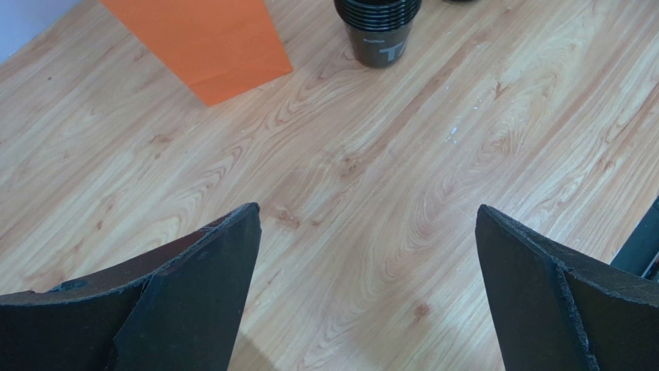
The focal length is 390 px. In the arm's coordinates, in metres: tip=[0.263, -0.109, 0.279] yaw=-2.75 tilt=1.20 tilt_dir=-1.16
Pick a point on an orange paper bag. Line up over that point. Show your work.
Orange paper bag: at (185, 11)
Going straight down, the gripper lands at: (386, 270)
Offset right in the image ≈ -0.165 m
Offset up in the image ≈ 0.202 m
Image right, in the arm's axes = (cos(yaw), sin(yaw)) = (cos(-2.75), sin(-2.75)) = (-0.924, -0.382)
Image up, in the arm's axes = (-sin(yaw), cos(yaw)) = (0.382, -0.924)
Move = offset right · image right + offset up · image up = -0.165 · (-0.924, -0.382) + 0.202 · (0.382, -0.924) = (0.230, -0.124) m
Goal = tip + move = (0.263, -0.109) + (0.230, -0.124) = (0.493, -0.233) m
Length of the move = √(0.230² + (-0.124)²) = 0.261 m
Lined up to begin with (within 0.02 m)? 0.261 ≥ 0.02, so no
